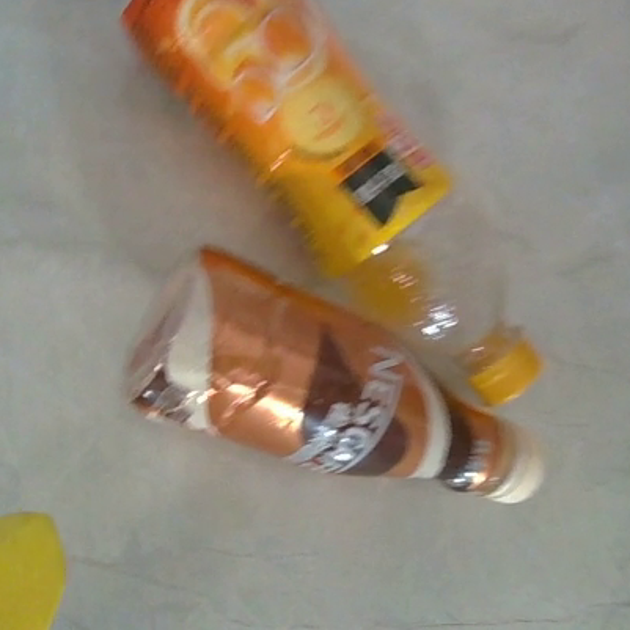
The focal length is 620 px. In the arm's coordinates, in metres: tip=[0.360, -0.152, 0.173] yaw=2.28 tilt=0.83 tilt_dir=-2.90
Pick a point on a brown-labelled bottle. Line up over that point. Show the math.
Brown-labelled bottle: pixel (318, 396)
Going straight down, the gripper lands at: (185, 509)
Offset right in the picture ≈ 0.026 m
Offset up in the picture ≈ 0.035 m
Picture right, in the arm's axes = (cos(yaw), sin(yaw)) = (cos(2.28), sin(2.28)) = (-0.651, 0.759)
Picture up, in the arm's axes = (-sin(yaw), cos(yaw)) = (-0.759, -0.651)
Move = offset right · picture right + offset up · picture up = 0.026 · (-0.651, 0.759) + 0.035 · (-0.759, -0.651) = (-0.043, -0.003) m
New position = tip + move = (0.360, -0.152) + (-0.043, -0.003) = (0.317, -0.155) m
Length of the move = √((-0.043)² + (-0.003)²) = 0.043 m
Lined up already (within 0.02 m)? 0.043 ≥ 0.02, so no
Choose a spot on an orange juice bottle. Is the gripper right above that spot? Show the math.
Orange juice bottle: pixel (296, 107)
Going straight down, the gripper lands at: (185, 509)
Offset right in the picture ≈ 0.017 m
Offset up in the picture ≈ 0.133 m
Picture right, in the arm's axes = (cos(yaw), sin(yaw)) = (cos(2.28), sin(2.28)) = (-0.651, 0.759)
Picture up, in the arm's axes = (-sin(yaw), cos(yaw)) = (-0.759, -0.651)
Move = offset right · picture right + offset up · picture up = 0.017 · (-0.651, 0.759) + 0.133 · (-0.759, -0.651) = (-0.112, -0.074) m
New position = tip + move = (0.360, -0.152) + (-0.112, -0.074) = (0.248, -0.226) m
Length of the move = √((-0.112)² + (-0.074)²) = 0.134 m
Lined up (within 0.02 m)? 0.134 ≥ 0.02, so no
